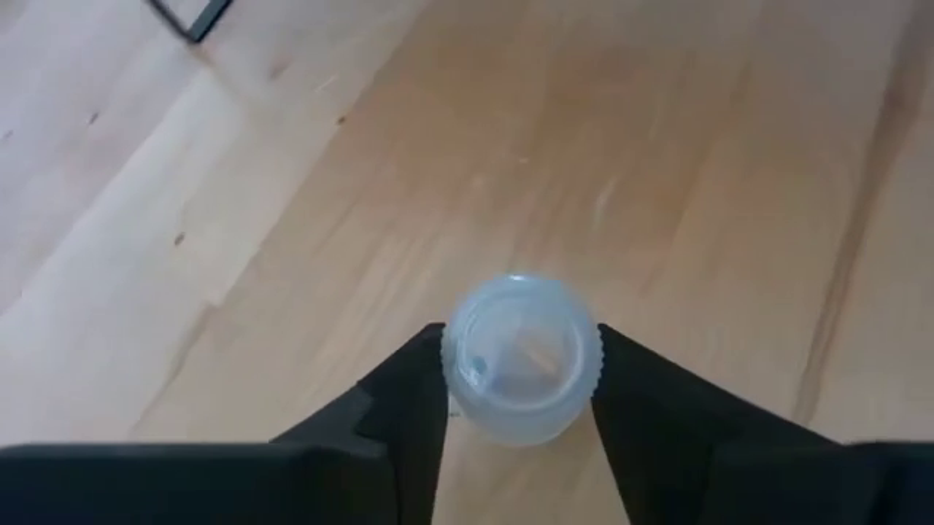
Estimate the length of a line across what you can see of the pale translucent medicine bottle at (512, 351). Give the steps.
Real size ~ 3.2 cm
Edge pixels: (453, 315), (589, 398)
Size in the image = sqrt((589 - 453)**2 + (398 - 315)**2) = 159 px
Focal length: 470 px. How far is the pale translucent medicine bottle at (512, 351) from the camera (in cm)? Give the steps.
Depth = focal length * real size / size in the image = 470 * 3.2 / 159 = 9.5 cm
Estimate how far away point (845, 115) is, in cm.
16.7
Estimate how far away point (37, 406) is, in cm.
18.4
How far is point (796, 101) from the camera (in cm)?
17.3
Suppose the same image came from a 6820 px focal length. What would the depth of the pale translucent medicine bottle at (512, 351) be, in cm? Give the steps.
Depth = focal length * real size / size in the image = 6820 * 3.2 / 159 = 137.3 cm
